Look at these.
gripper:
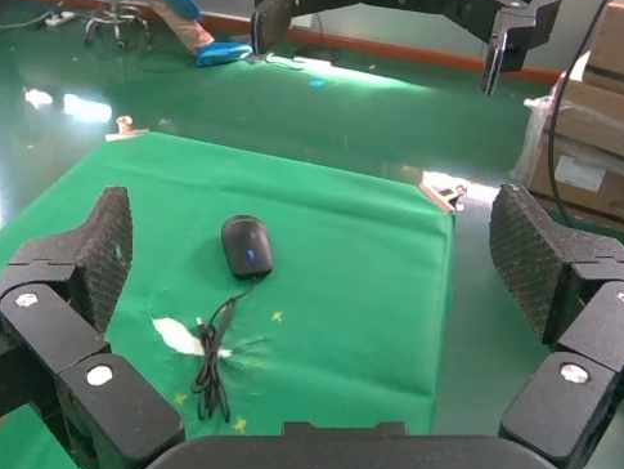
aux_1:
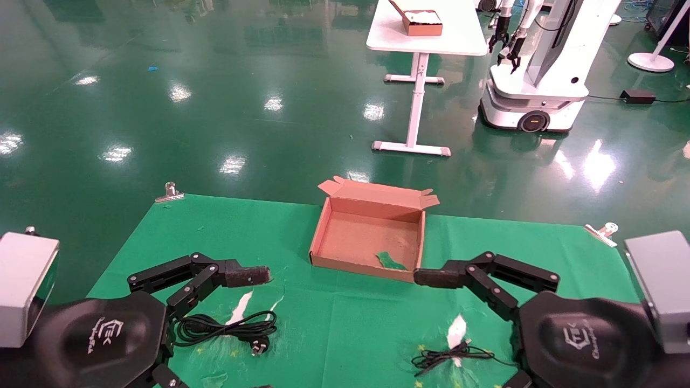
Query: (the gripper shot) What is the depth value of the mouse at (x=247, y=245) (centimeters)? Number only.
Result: 74.2
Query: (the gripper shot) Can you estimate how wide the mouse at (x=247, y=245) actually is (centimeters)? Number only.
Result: 6.3
